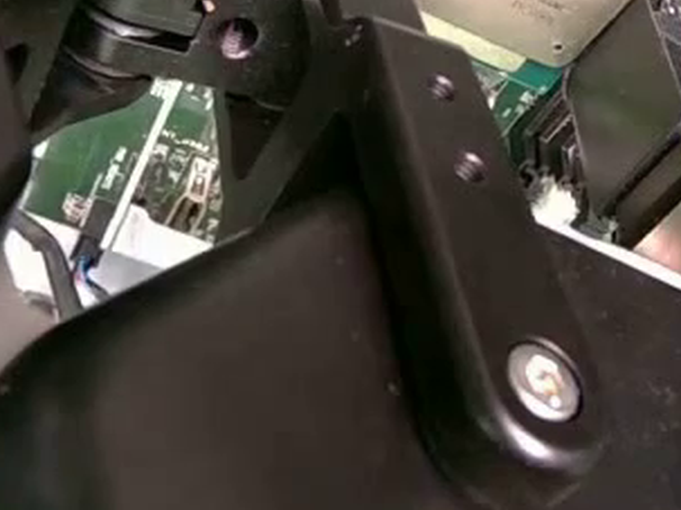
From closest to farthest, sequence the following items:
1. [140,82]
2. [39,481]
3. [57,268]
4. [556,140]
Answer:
[39,481] → [140,82] → [556,140] → [57,268]

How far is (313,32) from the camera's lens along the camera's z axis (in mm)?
105

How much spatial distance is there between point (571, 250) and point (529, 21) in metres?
0.07

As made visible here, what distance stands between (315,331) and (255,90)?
5.3 cm

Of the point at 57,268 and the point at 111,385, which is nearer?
the point at 111,385

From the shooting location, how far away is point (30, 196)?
0.24m

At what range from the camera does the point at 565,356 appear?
70mm

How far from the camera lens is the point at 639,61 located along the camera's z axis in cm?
14.1

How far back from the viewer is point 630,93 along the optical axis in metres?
0.14

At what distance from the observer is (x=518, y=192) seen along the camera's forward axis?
0.08 meters

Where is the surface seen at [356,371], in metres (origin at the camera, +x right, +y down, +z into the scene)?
(0.001, 0.009, 0.070)

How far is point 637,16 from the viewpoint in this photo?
0.477 feet

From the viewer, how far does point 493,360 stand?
0.07 m

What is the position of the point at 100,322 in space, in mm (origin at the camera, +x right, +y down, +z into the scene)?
(-17, 5, 66)

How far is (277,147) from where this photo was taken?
106 millimetres

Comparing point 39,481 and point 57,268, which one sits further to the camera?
point 57,268

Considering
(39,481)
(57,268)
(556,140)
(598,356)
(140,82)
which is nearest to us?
(39,481)

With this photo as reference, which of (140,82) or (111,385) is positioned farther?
(140,82)

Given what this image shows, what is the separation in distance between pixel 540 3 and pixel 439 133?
7.7 centimetres

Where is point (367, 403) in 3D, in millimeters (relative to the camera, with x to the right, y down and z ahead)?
(2, 11, 69)

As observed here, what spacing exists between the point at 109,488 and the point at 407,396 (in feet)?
0.08

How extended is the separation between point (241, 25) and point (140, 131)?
10.8cm
